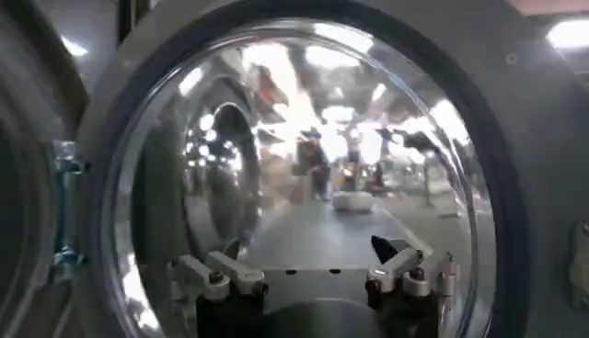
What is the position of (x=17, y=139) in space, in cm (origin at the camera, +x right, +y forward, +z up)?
(-28.7, 31.1, 3.5)

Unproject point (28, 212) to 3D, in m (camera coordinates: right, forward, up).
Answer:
(-0.293, 0.331, -0.044)

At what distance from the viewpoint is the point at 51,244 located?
34.4 centimetres

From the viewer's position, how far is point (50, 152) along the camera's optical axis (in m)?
0.334

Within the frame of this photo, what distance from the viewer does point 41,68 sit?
12.49 inches

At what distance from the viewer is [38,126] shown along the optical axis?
1.060ft

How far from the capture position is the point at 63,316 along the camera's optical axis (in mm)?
356

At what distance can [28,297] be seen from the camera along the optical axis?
32.9 cm

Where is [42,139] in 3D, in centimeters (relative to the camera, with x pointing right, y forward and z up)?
(-27.5, 32.9, 3.7)

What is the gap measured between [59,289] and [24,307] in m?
0.032

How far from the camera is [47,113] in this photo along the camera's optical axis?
0.329 m

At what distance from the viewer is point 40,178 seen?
0.332 metres

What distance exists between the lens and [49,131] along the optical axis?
0.333 metres
